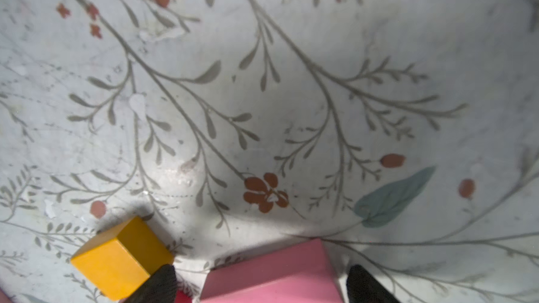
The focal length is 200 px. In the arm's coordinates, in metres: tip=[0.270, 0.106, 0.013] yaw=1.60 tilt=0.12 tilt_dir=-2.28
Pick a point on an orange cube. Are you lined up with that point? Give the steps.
Orange cube: at (124, 254)
Where the gripper would land: (260, 276)
Offset right in the picture ≈ -0.057 m
Offset up in the picture ≈ 0.016 m
Picture right, in the arm's axes = (cos(yaw), sin(yaw)) = (cos(1.60), sin(1.60)) = (-0.029, 1.000)
Picture up, in the arm's axes = (-sin(yaw), cos(yaw)) = (-1.000, -0.029)
Move = offset right × picture right + offset up × picture up = -0.057 × (-0.029, 1.000) + 0.016 × (-1.000, -0.029) = (-0.014, -0.057) m
Target = tip + move = (0.270, 0.106) + (-0.014, -0.057) = (0.256, 0.049) m
Length of the move = √((-0.014)² + (-0.057)²) = 0.059 m
Lined up (within 0.02 m)? 0.059 ≥ 0.02, so no
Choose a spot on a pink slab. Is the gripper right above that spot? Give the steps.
Pink slab: at (275, 290)
Where the gripper would land: (260, 276)
Offset right in the picture ≈ 0.007 m
Offset up in the picture ≈ 0.002 m
Picture right, in the arm's axes = (cos(yaw), sin(yaw)) = (cos(1.60), sin(1.60)) = (-0.029, 1.000)
Picture up, in the arm's axes = (-sin(yaw), cos(yaw)) = (-1.000, -0.029)
Move = offset right × picture right + offset up × picture up = 0.007 × (-0.029, 1.000) + 0.002 × (-1.000, -0.029) = (-0.002, 0.007) m
Target = tip + move = (0.270, 0.106) + (-0.002, 0.007) = (0.268, 0.113) m
Length of the move = √((-0.002)² + 0.007²) = 0.007 m
Lined up (within 0.02 m)? 0.007 < 0.02, so yes
